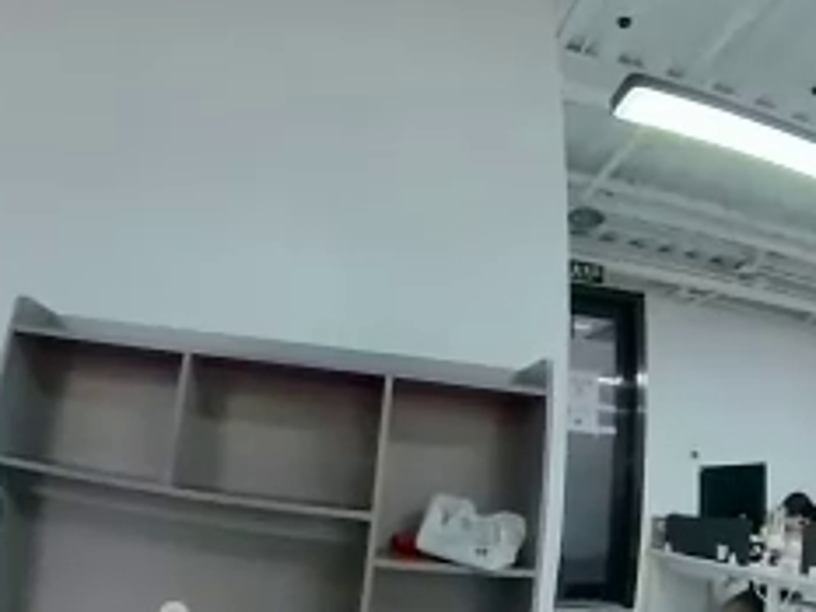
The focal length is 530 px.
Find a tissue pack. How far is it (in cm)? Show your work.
Position in the image: (471, 533)
Edges: (420, 519), (520, 549)
Size in the image = sqrt((520 - 420)^2 + (549 - 519)^2) = 104 px
True size ≈ 15.9 cm
Distance from the camera = focal length * true size / size in the image = 530 * 15.9 / 104 = 81.0 cm
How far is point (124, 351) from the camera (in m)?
0.85
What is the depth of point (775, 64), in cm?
166.7
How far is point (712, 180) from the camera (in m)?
2.50
